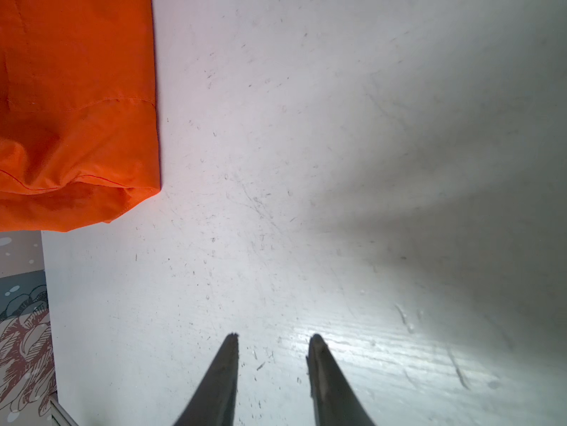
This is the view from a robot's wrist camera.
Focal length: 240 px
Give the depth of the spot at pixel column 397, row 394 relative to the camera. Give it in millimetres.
The distance between the camera and the spot at pixel column 397, row 394 comes out to 126 millimetres.
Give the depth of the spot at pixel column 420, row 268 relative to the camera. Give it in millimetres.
The distance between the camera and the spot at pixel column 420, row 268 comes out to 116 millimetres.
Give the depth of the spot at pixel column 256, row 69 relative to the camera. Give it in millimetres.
The distance between the camera and the spot at pixel column 256, row 69 comes out to 160 millimetres.
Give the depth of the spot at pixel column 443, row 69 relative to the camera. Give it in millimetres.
The distance between the camera and the spot at pixel column 443, row 69 comes out to 106 millimetres.
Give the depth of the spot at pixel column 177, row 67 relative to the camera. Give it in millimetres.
The distance between the camera and the spot at pixel column 177, row 67 comes out to 207 millimetres.
